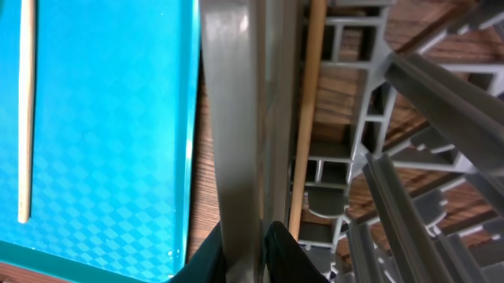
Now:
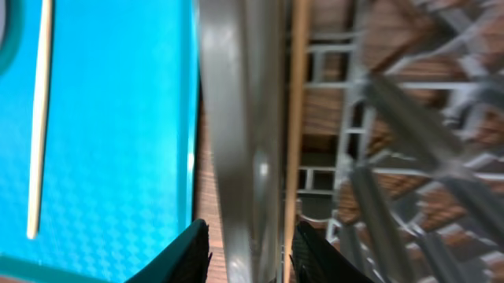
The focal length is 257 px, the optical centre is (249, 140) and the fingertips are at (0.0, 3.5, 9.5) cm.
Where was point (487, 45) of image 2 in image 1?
out of view
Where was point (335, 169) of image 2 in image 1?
[348, 161]
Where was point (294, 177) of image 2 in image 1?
[303, 168]
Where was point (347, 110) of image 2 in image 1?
[367, 95]
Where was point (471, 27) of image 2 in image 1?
out of view
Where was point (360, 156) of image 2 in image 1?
[378, 148]
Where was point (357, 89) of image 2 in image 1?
[380, 71]
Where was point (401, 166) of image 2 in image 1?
[423, 160]
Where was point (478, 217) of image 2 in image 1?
out of view
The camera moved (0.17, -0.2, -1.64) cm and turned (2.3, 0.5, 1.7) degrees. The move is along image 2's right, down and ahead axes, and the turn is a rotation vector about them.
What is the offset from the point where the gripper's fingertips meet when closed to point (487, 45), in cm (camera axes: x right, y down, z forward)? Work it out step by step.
In image 1: out of view, so can't triangulate
Depth by eye ≈ 12.4 cm
Right of the camera ≈ 11.6 cm
Down from the camera ≈ -4.7 cm
Offset = (right, down, depth) - fingertips = (11.6, -4.7, 12.4) - (0.0, 3.5, 9.5) = (11.6, -8.2, 2.9) cm
Between the fingers? no
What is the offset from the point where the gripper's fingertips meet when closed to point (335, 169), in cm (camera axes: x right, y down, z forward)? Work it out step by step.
In image 1: (348, 161)
Lens distortion: small
Without the rotation = (348, 161) rotated by (-2.3, -0.5, -1.7) degrees = (347, 168)
Parallax in x = 347 - 335 = 12 px
Pixels from centre = 347 - 249 = 98 px
Depth = (focal length × move right - pixels from centre × move ahead) / parallax = (257 × 0.17 - 98 × (-1.64)) / 12 = (43.69 - (-160.72)) / 12 = 204.41 / 12 = 17.0 cm
Right of the camera = (x - centre x) × depth / focal length = (335 - 249) × 17.0 / 257 = 5.7 cm
Down from the camera = (y - centre y) × depth / focal length = (169 - 140) × 17.0 / 257 = 1.9 cm
Offset = (right, down, depth) - fingertips = (5.7, 1.9, 17.0) - (0.0, 3.5, 9.5) = (5.7, -1.6, 7.5) cm
Between the fingers? no
